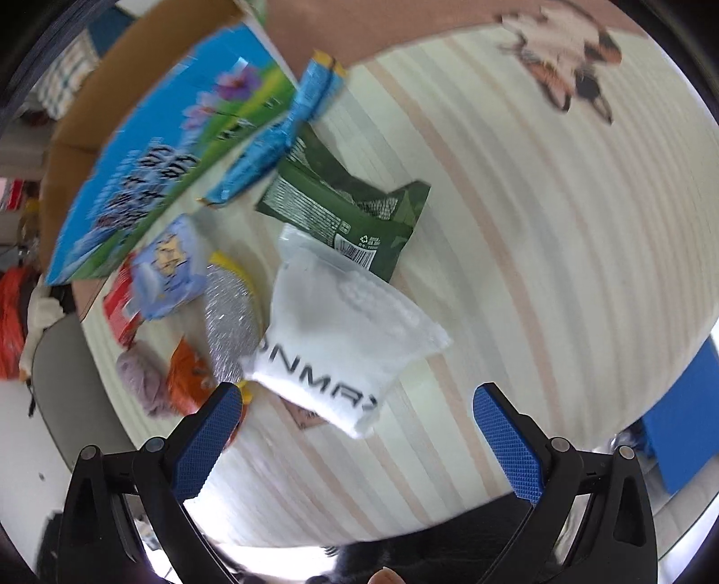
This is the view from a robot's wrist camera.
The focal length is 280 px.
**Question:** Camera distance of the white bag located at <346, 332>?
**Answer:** The camera is 18.4 centimetres from the white bag located at <346, 332>.

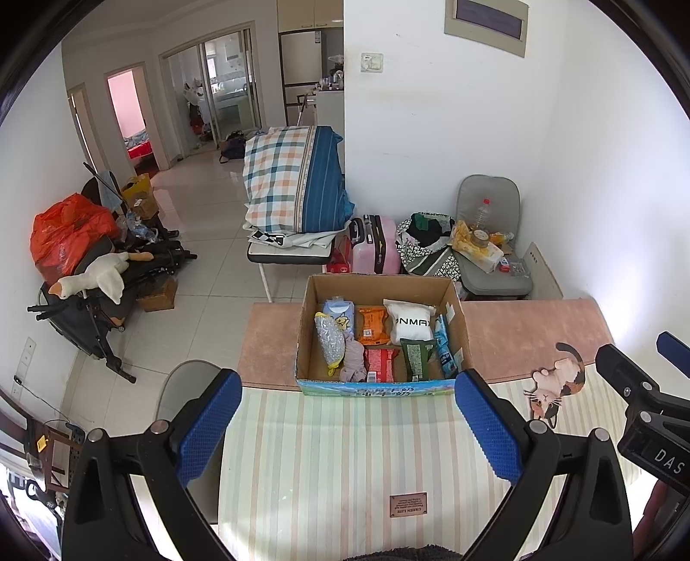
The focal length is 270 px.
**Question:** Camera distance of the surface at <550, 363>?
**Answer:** The camera is 56.4 centimetres from the surface at <550, 363>.

